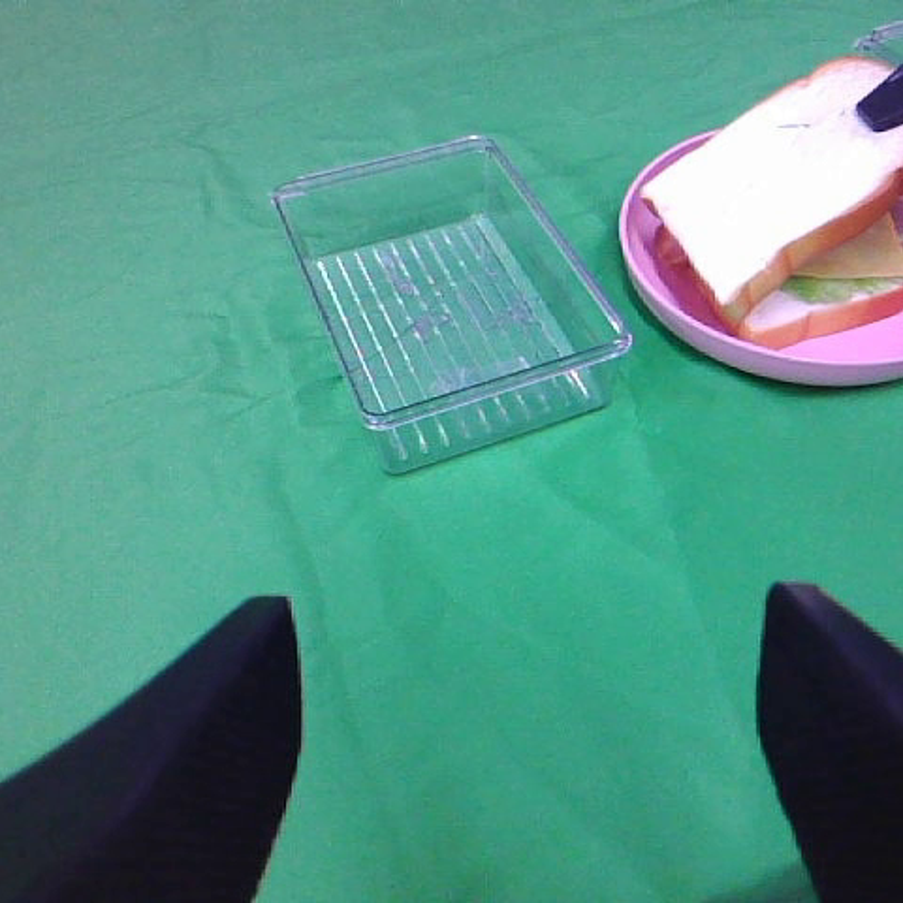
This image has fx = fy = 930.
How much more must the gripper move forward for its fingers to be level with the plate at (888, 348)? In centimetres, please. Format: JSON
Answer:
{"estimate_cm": 36.8}
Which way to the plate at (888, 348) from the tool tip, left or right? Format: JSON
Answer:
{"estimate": "right"}
